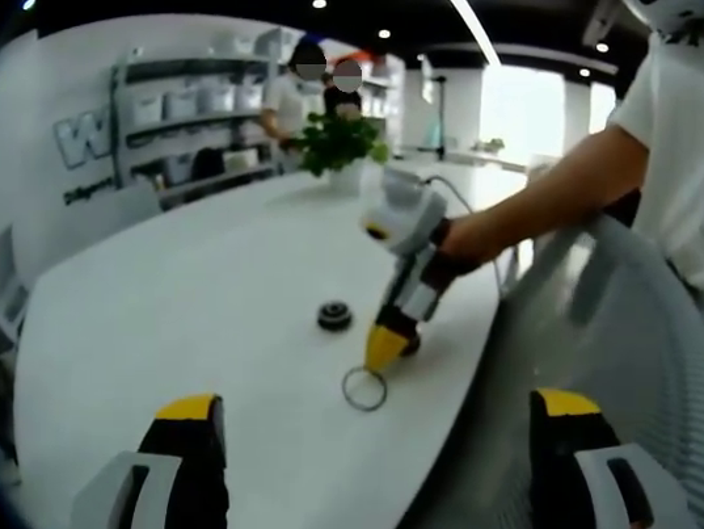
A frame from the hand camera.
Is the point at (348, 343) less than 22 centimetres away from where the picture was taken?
no
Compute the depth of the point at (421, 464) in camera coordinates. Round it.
about 18 centimetres
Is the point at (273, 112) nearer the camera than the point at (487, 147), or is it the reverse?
the point at (273, 112)
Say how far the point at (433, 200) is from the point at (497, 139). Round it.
about 445 centimetres
